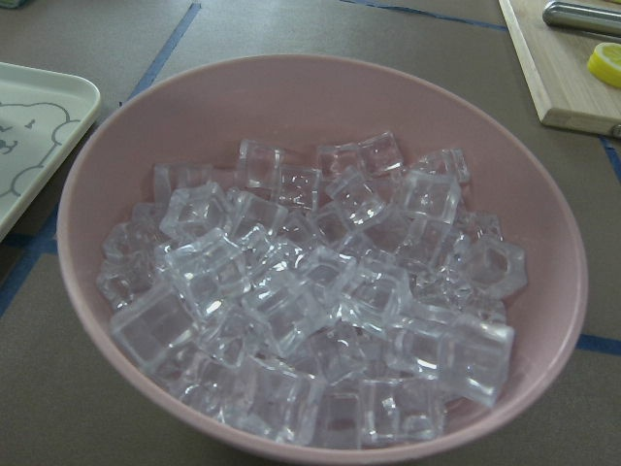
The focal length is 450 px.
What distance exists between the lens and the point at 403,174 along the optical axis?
9.91 inches

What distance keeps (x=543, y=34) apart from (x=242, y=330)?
19.08 inches

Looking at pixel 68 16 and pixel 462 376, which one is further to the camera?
pixel 68 16

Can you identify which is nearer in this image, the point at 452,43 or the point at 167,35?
the point at 167,35

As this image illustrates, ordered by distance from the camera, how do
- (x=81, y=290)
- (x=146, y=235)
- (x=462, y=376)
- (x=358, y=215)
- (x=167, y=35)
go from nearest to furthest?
(x=81, y=290), (x=462, y=376), (x=146, y=235), (x=358, y=215), (x=167, y=35)

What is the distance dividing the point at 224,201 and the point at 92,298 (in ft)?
0.24

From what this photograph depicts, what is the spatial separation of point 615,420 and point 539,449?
49mm

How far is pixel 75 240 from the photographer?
161 millimetres

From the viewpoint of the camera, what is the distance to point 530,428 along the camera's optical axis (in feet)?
0.74

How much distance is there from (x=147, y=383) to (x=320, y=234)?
117 mm

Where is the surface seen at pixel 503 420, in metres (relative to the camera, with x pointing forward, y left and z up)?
(0.131, -0.056, -0.054)

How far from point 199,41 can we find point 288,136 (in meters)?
0.22

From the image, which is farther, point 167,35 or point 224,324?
point 167,35

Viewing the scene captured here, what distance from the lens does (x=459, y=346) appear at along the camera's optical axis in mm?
171

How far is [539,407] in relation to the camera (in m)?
0.23

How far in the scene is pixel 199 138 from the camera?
233 mm

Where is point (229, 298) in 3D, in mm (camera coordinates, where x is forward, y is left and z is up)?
(177, 32, -25)

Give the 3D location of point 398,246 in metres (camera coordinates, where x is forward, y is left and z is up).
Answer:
(0.223, -0.043, -0.005)

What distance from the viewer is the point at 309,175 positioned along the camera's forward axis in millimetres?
244

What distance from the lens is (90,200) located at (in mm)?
178

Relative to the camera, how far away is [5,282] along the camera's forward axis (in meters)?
0.24

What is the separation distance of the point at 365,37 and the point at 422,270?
33.4 centimetres

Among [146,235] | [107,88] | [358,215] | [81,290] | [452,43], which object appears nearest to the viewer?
[81,290]
